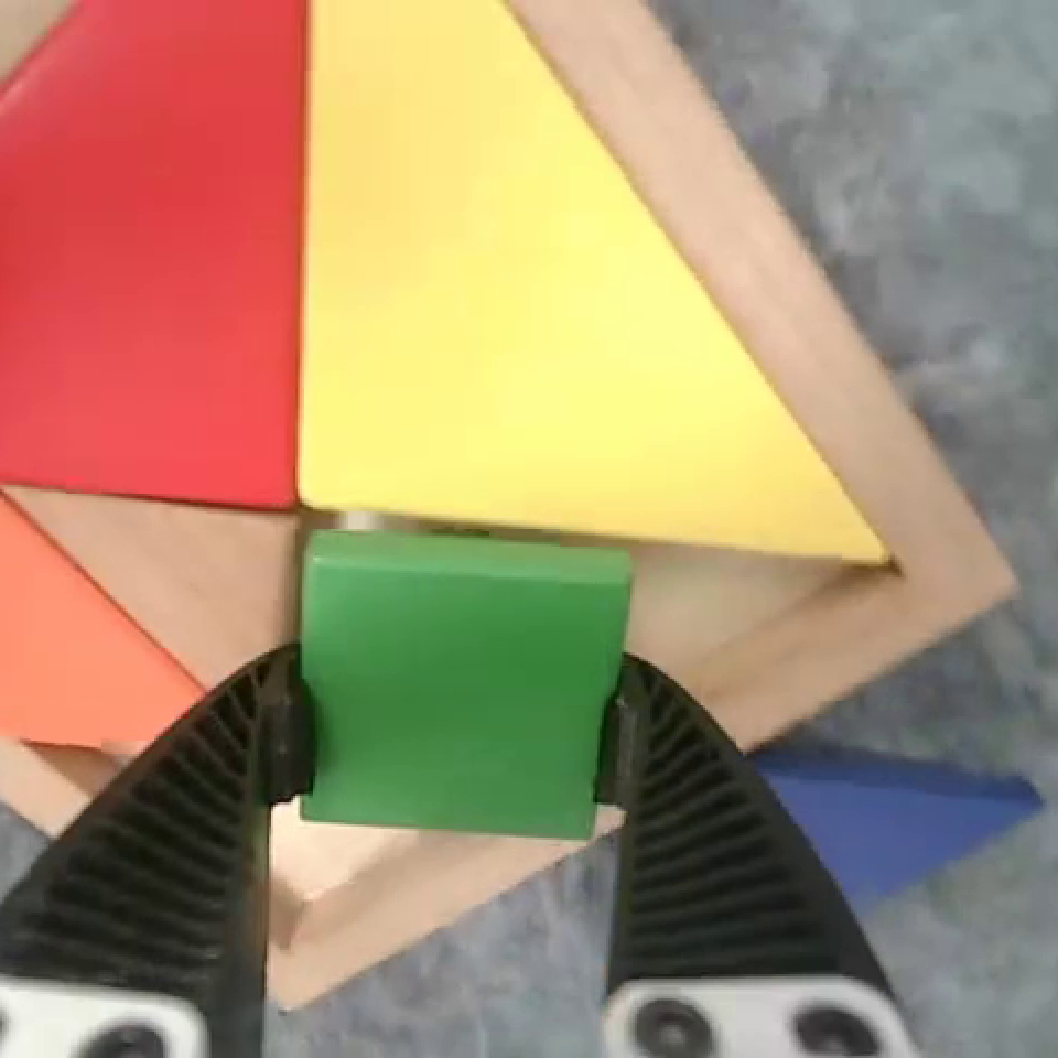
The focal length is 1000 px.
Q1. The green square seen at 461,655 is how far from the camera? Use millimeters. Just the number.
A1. 112

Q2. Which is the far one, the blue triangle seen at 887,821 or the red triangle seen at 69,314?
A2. blue triangle

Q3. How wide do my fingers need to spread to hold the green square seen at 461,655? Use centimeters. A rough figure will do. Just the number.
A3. 3

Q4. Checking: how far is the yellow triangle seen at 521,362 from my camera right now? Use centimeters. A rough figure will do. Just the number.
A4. 11

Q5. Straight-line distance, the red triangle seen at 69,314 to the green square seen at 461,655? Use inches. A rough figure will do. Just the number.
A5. 2

